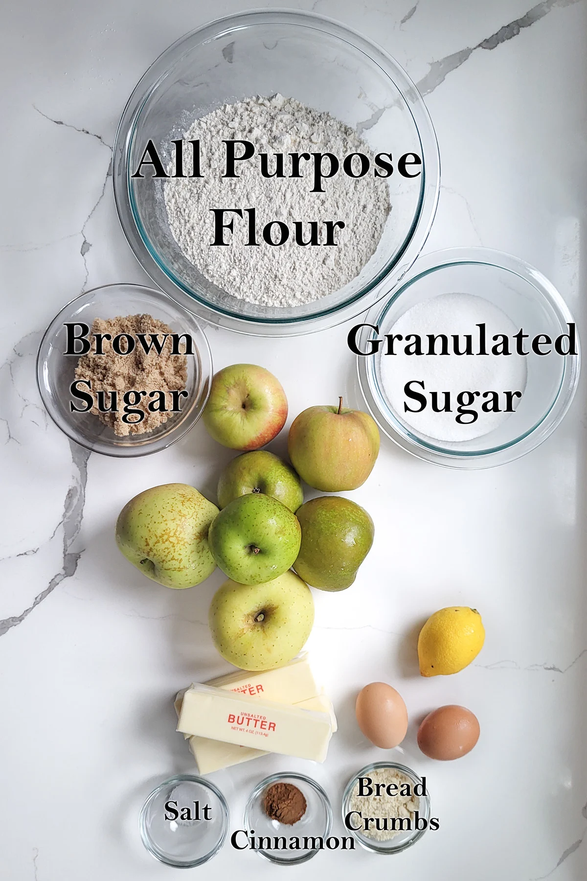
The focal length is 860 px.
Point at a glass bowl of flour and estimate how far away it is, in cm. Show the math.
Position in the image: (276, 172)
Edges: (128, 101), (421, 243)
Size in pixels = √((421 - 128)² + (243 - 101)²) = 326 px
Actual size ≈ 25.6 cm
Depth = focal length · actual size / size in pixels = 860 · 25.6 / 326 = 67.5 cm
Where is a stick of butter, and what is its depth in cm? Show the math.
Position in the image: (232, 752)
Edges: (191, 752), (333, 709)
Size in pixels = √((333 - 191)² + (752 - 709)²) = 148 px
Actual size ≈ 11.7 cm
Depth = focal length · actual size / size in pixels = 860 · 11.7 / 148 = 68.0 cm
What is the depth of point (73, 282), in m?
0.694
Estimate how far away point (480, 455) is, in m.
0.694
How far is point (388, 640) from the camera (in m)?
0.705
